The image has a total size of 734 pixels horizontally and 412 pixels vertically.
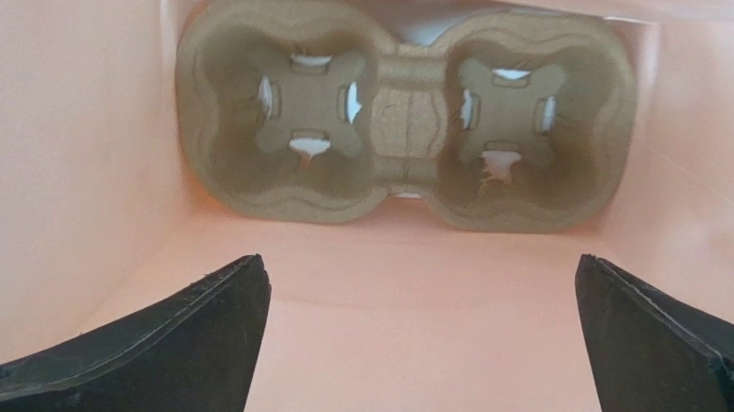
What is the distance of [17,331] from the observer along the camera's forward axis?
7.98 inches

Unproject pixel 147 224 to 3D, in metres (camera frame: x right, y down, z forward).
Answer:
(-0.099, 0.009, 0.268)

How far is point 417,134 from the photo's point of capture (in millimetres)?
271

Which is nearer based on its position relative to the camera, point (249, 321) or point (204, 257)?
point (249, 321)

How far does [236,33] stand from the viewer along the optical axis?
27.0cm

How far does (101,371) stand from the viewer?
0.261ft

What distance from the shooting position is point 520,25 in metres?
0.252

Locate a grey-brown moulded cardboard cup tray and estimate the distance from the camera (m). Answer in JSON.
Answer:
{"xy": [403, 126], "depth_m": 0.270}

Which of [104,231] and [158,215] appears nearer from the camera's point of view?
[104,231]

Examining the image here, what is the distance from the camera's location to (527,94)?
0.987 ft

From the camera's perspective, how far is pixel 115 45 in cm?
23.0

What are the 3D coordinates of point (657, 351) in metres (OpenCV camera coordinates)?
(0.051, 0.026, 0.094)

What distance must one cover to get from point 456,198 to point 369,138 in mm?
56

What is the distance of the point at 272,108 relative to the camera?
314 millimetres

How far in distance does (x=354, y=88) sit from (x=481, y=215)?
96 millimetres

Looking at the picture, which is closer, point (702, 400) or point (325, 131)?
point (702, 400)

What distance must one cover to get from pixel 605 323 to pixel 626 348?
0.013 meters

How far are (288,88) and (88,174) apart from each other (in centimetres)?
11.9
